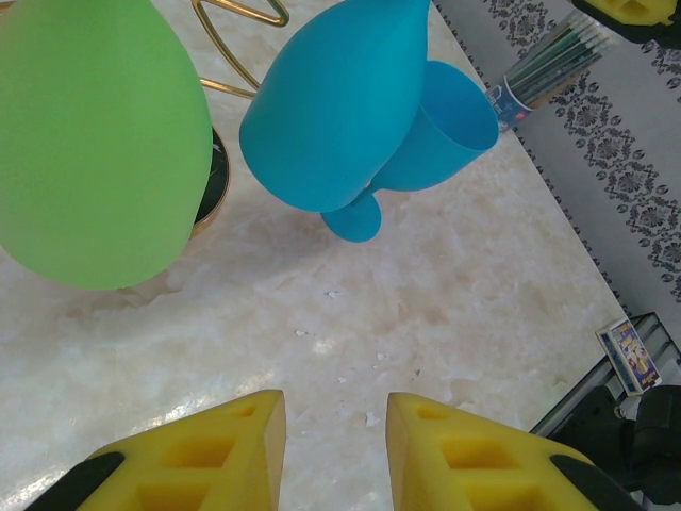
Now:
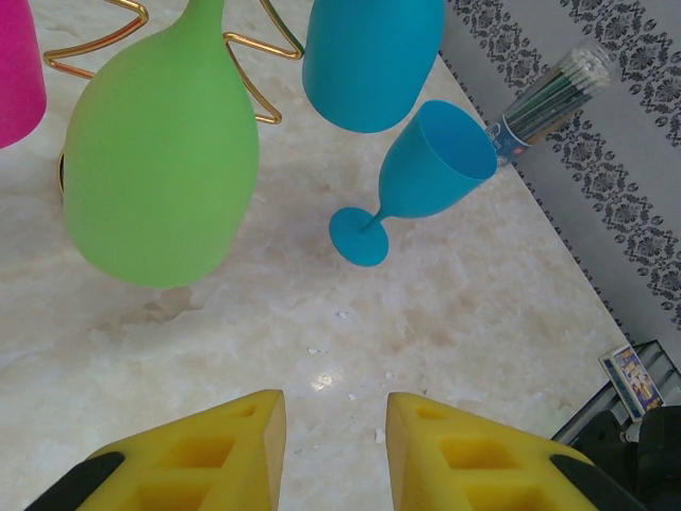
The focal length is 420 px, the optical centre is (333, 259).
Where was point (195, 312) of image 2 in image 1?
[173, 295]
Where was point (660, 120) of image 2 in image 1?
[672, 82]
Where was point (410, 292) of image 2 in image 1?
[403, 268]
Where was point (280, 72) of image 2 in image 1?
[264, 30]
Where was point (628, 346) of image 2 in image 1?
[626, 320]
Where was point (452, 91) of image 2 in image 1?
[451, 50]
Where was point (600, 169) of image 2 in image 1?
[605, 135]
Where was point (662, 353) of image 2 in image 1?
[659, 326]
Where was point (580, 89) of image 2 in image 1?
[589, 48]
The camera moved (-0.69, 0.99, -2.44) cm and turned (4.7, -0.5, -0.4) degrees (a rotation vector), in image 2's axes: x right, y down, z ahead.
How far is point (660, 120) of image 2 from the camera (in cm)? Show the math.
Same point in image 1: (672, 82)
Lens distortion: small
With the camera's turn undone = (672, 82) rotated by (-4.7, 0.5, 0.4) degrees = (669, 123)
Disparity in x = 669 - 660 = 9 px, too small to triangulate
Depth by eye ≈ 58.3 cm
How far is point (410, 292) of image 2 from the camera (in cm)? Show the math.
Same point in image 1: (403, 268)
Lens distortion: small
With the camera's turn undone = (403, 268) rotated by (-4.7, 0.5, 0.4) degrees = (407, 303)
Disparity in y = 303 - 292 = 11 px
Pixels from centre = 303 - 259 = 44 px
Depth = (focal length · move down - pixels from centre · move ahead) / disparity = (420 · 0.99 - 44 · (-2.44)) / 11 = (415.8 - (-107.36)) / 11 = 523.16 / 11 = 47.6 cm
